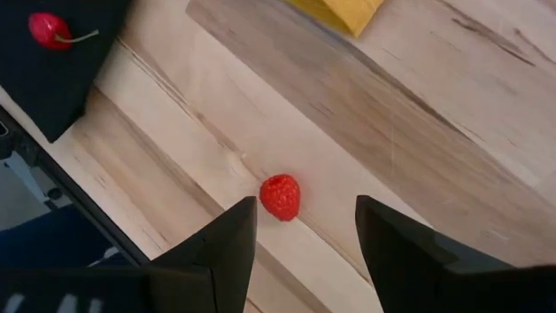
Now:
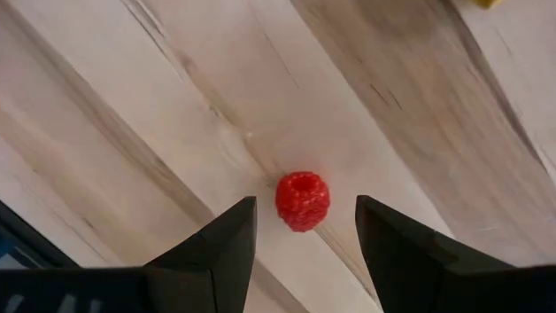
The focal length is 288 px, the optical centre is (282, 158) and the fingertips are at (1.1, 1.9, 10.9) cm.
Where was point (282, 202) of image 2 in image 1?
[263, 196]
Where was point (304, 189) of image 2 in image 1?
[274, 183]
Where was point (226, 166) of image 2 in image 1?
[234, 180]
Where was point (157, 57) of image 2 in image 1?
[184, 116]
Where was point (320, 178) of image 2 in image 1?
[291, 177]
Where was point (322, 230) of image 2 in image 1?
[307, 219]
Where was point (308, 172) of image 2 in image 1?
[283, 174]
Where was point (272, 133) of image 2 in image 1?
[257, 152]
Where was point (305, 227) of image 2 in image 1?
[288, 215]
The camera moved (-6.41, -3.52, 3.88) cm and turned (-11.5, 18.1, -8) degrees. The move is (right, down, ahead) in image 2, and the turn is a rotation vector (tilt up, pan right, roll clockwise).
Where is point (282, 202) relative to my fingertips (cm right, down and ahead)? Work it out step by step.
Match in image 1: (263, 196)
Lens distortion: small
Without the rotation = (263, 196) rotated by (11.5, -18.1, 8) degrees = (165, 128)
Parallax in x = 165 - 282 = -117 px
Pixels from centre = 165 - 282 = -117 px
Depth = (focal length * move right - pixels from centre * move ahead) / parallax = (288 * (-6.41) - (-117) * 3.88) / (-117) = (-1846.08 - (-453.96)) / (-117) = -1392.12 / (-117) = 11.9 cm
Right of the camera = (x - centre x) * depth / focal length = (282 - 282) * 11.9 / 288 = 0.0 cm
Down from the camera = (y - centre y) * depth / focal length = (202 - 158) * 11.9 / 288 = 1.8 cm
From the fingertips = (right, down, depth) - fingertips = (0.0, 1.8, 11.9) - (1.1, 1.9, 10.9) = (-1.1, -0.1, 1.0) cm
Would closing now pinch that exact spot? maybe
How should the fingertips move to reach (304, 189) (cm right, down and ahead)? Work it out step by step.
Match in image 1: (274, 183)
Lens distortion: small
Without the rotation = (274, 183) rotated by (11.5, -18.1, 8) degrees = (179, 116)
Parallax in x = 179 - 304 = -125 px
Pixels from centre = 179 - 282 = -103 px
Depth = (focal length * move right - pixels from centre * move ahead) / parallax = (288 * (-6.41) - (-103) * 3.88) / (-125) = (-1846.08 - (-399.64)) / (-125) = -1446.44 / (-125) = 11.6 cm
Right of the camera = (x - centre x) * depth / focal length = (304 - 282) * 11.6 / 288 = 0.9 cm
Down from the camera = (y - centre y) * depth / focal length = (189 - 158) * 11.6 / 288 = 1.2 cm
From the fingertips = (right, down, depth) - fingertips = (0.9, 1.2, 11.6) - (1.1, 1.9, 10.9) = (-0.2, -0.7, 0.7) cm
Would closing now pinch that exact spot? maybe
